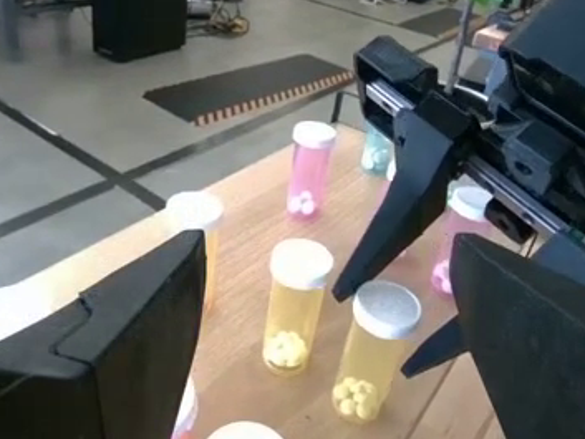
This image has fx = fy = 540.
Input: the white cap at pixel (388,310) relative to the jaws, all three axes please
a. right: 2.8 cm, up: 6.9 cm, forward: 8.1 cm b. right: 2.8 cm, down: 6.9 cm, forward: 8.1 cm c. left: 2.8 cm, down: 6.9 cm, forward: 8.1 cm d. left: 2.8 cm, up: 6.9 cm, forward: 8.1 cm
Output: b
Input: Tell me whether the jaws would still fall short of the yellow medicine bottle at pixel (304,260) once pushed 20 cm along their axis.
a. Yes b. No
Output: b
Input: How much should the claw move across and up or down to aim at the yellow medicine bottle at pixel (304,260)?
a. left: 0.5 cm, up: 6.0 cm b. left: 0.5 cm, down: 6.0 cm
Output: b
